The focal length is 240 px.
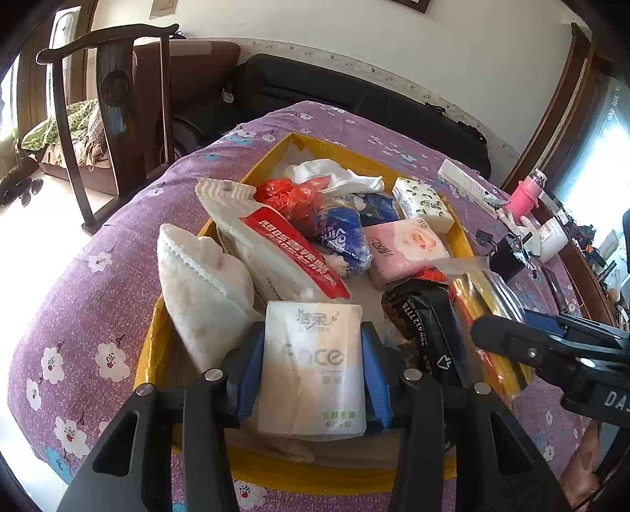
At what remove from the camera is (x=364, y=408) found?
3.53 inches

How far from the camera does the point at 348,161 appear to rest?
0.290 metres

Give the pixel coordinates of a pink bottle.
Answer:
[524,195]

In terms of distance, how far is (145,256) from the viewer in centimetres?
14.5

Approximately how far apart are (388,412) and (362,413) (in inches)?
1.06

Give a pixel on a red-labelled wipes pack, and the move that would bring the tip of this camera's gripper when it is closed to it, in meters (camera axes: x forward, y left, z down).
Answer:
(284, 244), offset (0.001, 0.016, -0.046)

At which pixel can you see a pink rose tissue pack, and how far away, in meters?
(406, 244), 0.200 meters

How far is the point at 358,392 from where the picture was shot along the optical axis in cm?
9.3

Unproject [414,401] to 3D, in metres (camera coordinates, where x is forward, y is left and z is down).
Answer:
(0.064, -0.032, 0.044)

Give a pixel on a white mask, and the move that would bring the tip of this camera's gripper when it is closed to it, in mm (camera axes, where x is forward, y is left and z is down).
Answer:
(201,292), offset (-35, 48, -23)

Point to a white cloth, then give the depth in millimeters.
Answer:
(335, 173), 252 millimeters

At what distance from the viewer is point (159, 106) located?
826mm

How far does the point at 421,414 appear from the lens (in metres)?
0.057

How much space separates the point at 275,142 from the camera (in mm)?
319

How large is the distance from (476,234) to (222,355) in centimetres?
41.1

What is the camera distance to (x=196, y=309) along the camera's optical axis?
0.094 m

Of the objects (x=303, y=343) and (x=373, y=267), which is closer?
(x=303, y=343)

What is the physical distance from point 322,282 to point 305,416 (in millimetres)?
70

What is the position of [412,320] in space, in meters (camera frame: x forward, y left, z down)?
(0.141, -0.062, 0.035)

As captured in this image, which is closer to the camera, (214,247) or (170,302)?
(170,302)

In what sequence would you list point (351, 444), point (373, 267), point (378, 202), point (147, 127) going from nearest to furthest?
1. point (351, 444)
2. point (373, 267)
3. point (378, 202)
4. point (147, 127)

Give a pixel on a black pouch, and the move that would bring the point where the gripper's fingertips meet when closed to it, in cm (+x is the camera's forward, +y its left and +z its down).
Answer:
[425, 323], offset (0.7, -7.0, 0.2)

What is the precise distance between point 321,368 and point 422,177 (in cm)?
45.9
